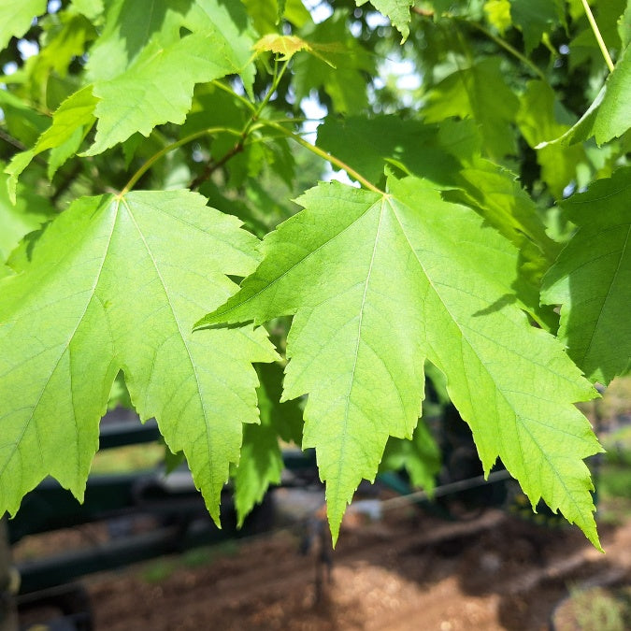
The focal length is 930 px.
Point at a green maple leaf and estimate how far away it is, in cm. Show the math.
Position in the image: (403, 321)
Edges: (277, 231), (591, 483)
Size in the image = √((591 - 277)² + (483 - 231)²) = 403 px
Actual size ≈ 10.0 cm
Distance = focal length · actual size / size in the image = 930 · 10.0 / 403 = 23.1 cm
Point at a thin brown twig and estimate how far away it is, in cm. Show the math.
Position in the image: (216, 164)
Edges: (189, 188), (245, 138)
Size in the image = √((245 - 189)² + (188 - 138)²) = 75 px
Actual size ≈ 2.3 cm
Distance = focal length · actual size / size in the image = 930 · 2.3 / 75 = 28.5 cm
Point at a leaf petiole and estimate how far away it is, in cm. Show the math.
Position in the image: (170, 150)
Edges: (119, 193), (229, 127)
Size in the image = √((229 - 119)² + (193 - 127)²) = 128 px
Actual size ≈ 3.6 cm
Distance = focal length · actual size / size in the image = 930 · 3.6 / 128 = 26.2 cm
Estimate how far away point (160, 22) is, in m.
0.261
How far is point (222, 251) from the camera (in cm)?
23.2
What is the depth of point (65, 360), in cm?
22.8
